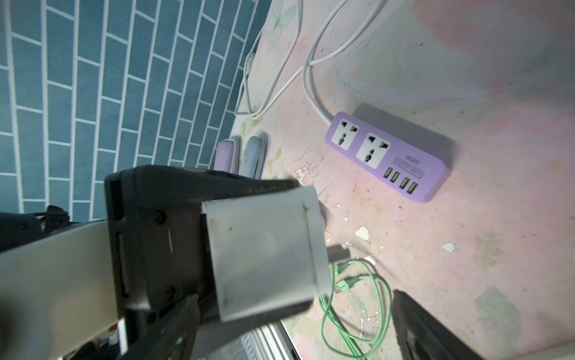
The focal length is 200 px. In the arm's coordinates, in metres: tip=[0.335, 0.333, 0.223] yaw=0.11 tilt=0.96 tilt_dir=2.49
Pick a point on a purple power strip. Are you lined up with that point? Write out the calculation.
Purple power strip: at (402, 165)
Spot straight below the gripper: (299, 298)
Offset right in the picture ≈ -0.003 m
Offset up in the picture ≈ 0.092 m
Picture right, in the arm's axes = (cos(yaw), sin(yaw)) = (cos(0.11), sin(0.11)) = (0.994, 0.110)
Picture up, in the arm's axes = (-sin(yaw), cos(yaw)) = (-0.110, 0.994)
Move = offset right * picture right + offset up * picture up = -0.003 * (0.994, 0.110) + 0.092 * (-0.110, 0.994) = (-0.013, 0.091) m
New position = tip + move = (0.335, 0.333) + (-0.013, 0.091) = (0.322, 0.424) m
Distance to move = sqrt((-0.013)^2 + 0.091^2) = 0.092 m
Lined up (within 0.02 m)? 0.092 >= 0.02, so no
